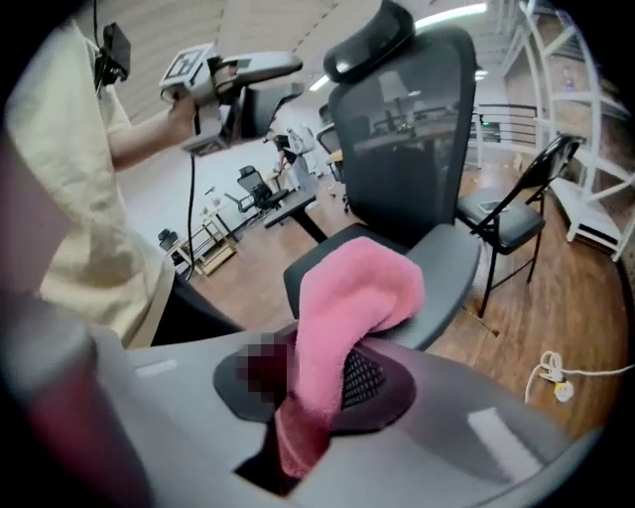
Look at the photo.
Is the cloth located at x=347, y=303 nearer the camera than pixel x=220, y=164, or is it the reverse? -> cloth located at x=347, y=303
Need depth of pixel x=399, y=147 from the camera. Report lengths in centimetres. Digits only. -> 32
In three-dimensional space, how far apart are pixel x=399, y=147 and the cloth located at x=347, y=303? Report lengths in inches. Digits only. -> 17
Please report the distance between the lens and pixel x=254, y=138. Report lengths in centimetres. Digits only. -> 19
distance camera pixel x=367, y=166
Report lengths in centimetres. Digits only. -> 44
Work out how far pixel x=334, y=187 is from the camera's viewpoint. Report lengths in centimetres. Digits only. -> 290
